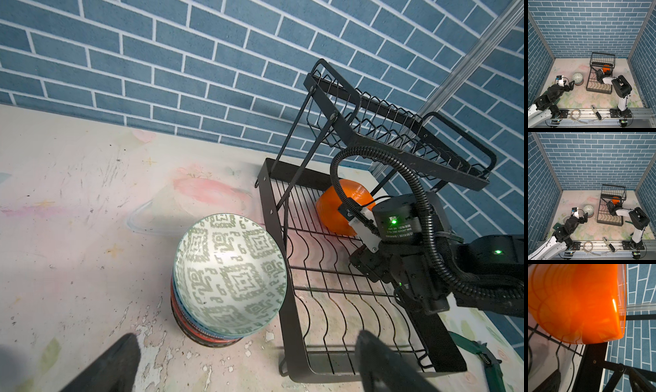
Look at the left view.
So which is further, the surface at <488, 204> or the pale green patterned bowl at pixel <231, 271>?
The surface at <488, 204>.
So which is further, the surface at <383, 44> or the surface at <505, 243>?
The surface at <383, 44>.
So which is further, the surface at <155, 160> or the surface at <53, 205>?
The surface at <155, 160>.
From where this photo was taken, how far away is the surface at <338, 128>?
0.302 m.
